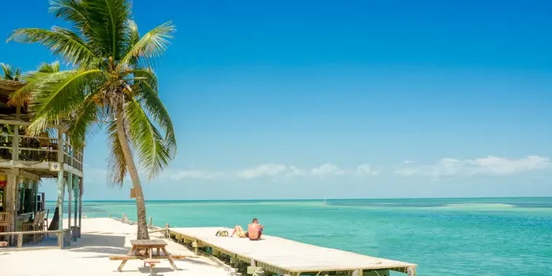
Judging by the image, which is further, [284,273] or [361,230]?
[361,230]

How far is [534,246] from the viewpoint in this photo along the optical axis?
1370 inches

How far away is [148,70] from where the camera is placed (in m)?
16.6

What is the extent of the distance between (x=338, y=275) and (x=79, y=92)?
899cm

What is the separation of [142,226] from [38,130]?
412 centimetres

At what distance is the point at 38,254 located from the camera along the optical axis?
53.6ft

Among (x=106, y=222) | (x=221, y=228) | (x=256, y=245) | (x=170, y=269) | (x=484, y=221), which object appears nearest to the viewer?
(x=170, y=269)

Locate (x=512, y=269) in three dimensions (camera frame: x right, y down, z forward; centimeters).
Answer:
(1090, 605, 2443)

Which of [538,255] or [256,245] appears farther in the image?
[538,255]

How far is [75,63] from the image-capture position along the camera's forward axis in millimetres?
16408

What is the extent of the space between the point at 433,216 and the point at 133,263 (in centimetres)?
7021

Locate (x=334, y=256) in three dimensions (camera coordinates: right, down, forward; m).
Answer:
(1.49, 3.05, 13.71)

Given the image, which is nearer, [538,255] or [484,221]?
[538,255]

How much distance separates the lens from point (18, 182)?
783 inches

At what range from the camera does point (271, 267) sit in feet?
40.8

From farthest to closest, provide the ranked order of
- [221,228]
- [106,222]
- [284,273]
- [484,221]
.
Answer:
[484,221]
[106,222]
[221,228]
[284,273]

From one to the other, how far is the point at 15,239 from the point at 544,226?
166 feet

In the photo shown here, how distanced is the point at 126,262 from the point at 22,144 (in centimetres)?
1101

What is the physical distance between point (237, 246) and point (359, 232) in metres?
31.2

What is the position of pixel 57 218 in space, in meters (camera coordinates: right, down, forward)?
(-8.93, 3.30, 21.92)

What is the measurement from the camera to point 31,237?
809 inches

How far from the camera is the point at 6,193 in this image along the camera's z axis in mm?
18581

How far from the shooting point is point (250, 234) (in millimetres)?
18632
